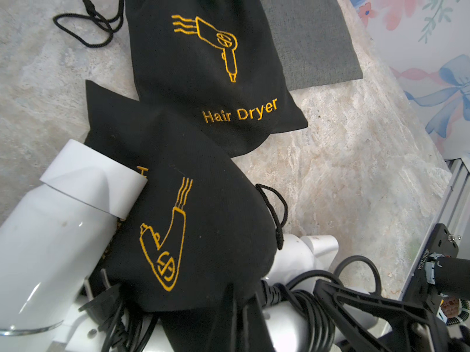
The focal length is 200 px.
Looking down the gripper's axis, how far ahead of the tips is the drawstring near (95,16)?

~22.0 cm

Could you tell me how far to the left or right the drawstring near (95,16) is from the fingers?

16.5 cm left

Distance and direction, both horizontal and vertical, from the gripper's aim to the black pouch near (206,62)?

3.1 cm left, 9.6 cm up

How far forward is the black pouch near (206,62), measured from the fingertips along where the gripper points?

~15.3 cm

Robot, how far up or down in your own frame do you need to shift to line up with the drawstring near (95,16)?

14.2 cm up

